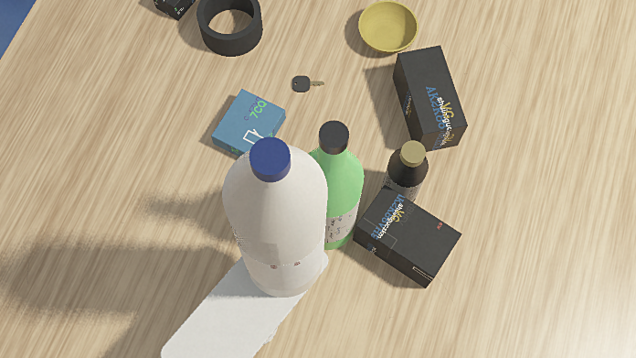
distance from camera to the point at (259, 39) (centimetres) = 104.0
distance from camera to the box at (248, 123) (centimetres) = 95.9
distance from camera to the point at (237, 157) (centimetres) = 97.3
distance from camera to the point at (157, 147) (centimetres) = 97.7
distance from camera to the point at (132, 38) (centimetres) = 104.1
distance from camera to the point at (429, 246) (centimetres) = 85.7
